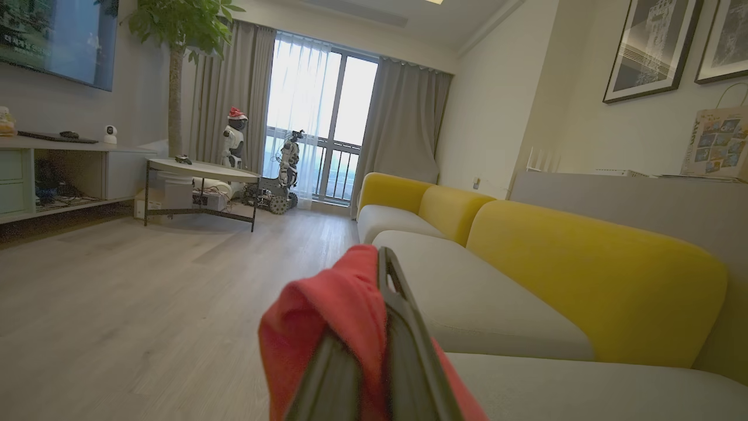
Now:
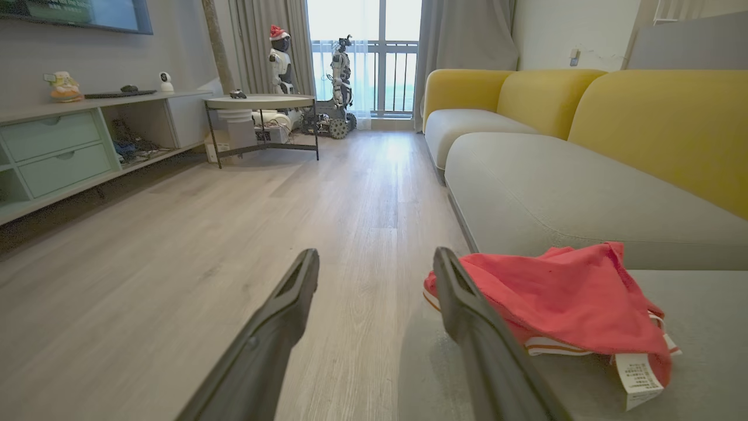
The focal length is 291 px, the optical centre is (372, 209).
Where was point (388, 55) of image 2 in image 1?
[334, 151]
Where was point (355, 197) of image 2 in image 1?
[280, 274]
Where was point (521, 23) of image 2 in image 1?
[443, 148]
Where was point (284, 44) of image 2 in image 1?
[241, 124]
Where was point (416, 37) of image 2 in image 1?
[359, 143]
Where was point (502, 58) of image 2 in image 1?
[426, 172]
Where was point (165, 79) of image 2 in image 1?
[110, 132]
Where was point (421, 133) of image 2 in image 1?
[355, 220]
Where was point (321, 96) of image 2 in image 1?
[267, 174]
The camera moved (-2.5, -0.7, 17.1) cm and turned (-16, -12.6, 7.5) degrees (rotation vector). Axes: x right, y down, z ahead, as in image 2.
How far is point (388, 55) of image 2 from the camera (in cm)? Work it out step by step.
Match in image 1: (334, 151)
Lens distortion: small
With the camera's turn undone = (334, 151) rotated by (16, 12.6, -7.5) degrees = (384, 62)
Disparity in y = 62 - 55 = 7 px, too small to triangulate
Estimated depth ~ 336.3 cm
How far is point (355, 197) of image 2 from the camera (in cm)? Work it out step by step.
Match in image 1: (280, 274)
Lens distortion: small
With the camera's turn undone = (280, 274) rotated by (16, 12.6, -7.5) degrees = (352, 197)
Disparity in x = 352 - 355 = -3 px, too small to triangulate
Estimated depth ~ 160.5 cm
